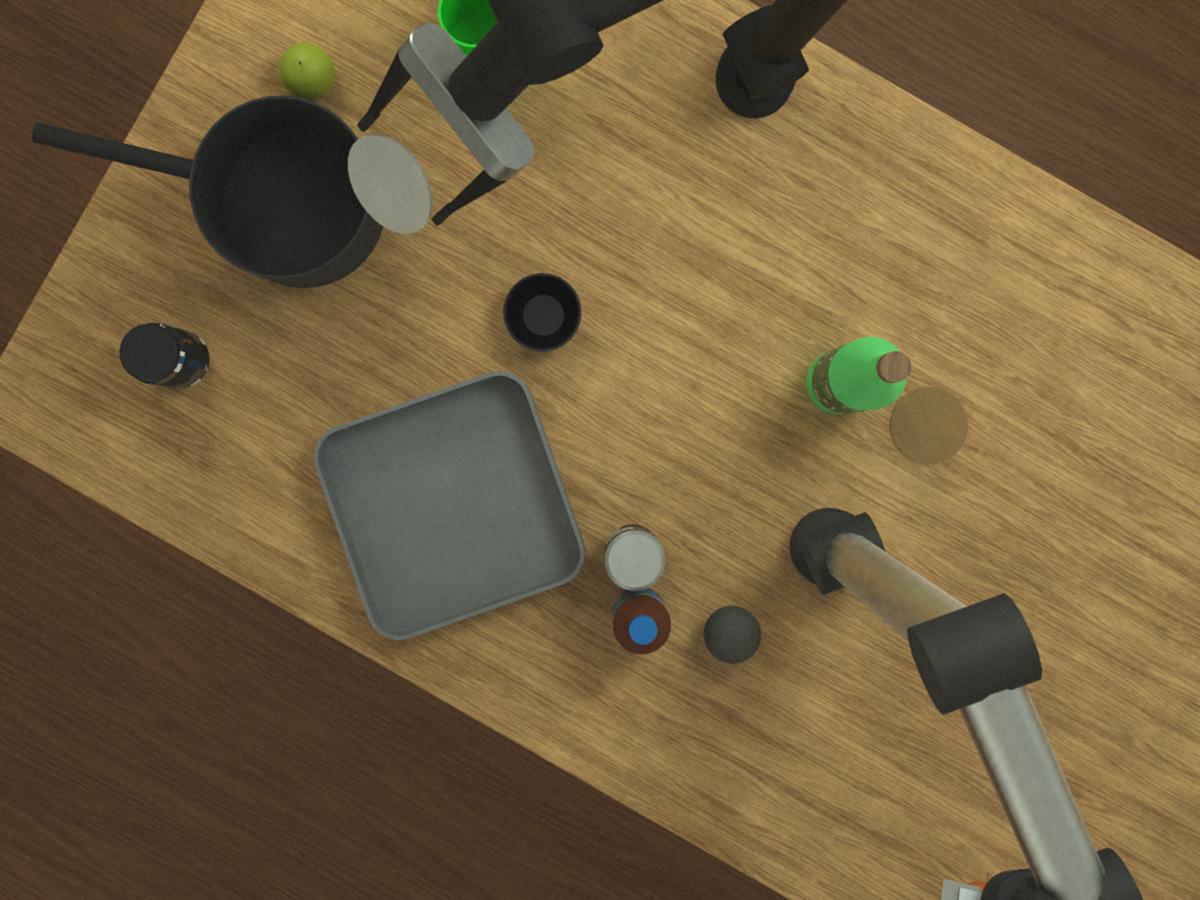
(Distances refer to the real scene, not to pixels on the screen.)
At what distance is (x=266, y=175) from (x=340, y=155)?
0.090 m

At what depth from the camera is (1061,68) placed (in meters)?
2.394

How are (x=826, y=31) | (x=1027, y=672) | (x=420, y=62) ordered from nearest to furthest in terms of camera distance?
(x=1027, y=672) < (x=420, y=62) < (x=826, y=31)

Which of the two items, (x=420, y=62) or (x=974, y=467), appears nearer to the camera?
(x=420, y=62)

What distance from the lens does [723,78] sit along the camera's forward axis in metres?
1.524

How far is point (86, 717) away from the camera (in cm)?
239.8

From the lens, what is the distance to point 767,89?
4.749 ft

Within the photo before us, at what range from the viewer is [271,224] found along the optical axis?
1556 millimetres

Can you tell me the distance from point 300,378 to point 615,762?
1.925 ft

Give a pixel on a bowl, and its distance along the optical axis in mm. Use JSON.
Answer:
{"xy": [542, 312], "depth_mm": 1556}

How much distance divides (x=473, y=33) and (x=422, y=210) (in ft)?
1.263

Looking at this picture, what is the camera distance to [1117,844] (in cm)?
156.2

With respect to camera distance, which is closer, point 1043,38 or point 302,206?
point 302,206

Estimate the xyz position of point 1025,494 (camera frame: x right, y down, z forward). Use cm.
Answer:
(50.3, 5.3, 156.1)

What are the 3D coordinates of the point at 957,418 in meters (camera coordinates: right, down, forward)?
(0.421, -0.037, 1.556)

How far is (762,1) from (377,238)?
1.157 metres

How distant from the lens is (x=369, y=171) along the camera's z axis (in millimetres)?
1283

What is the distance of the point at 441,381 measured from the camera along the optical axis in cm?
156.0
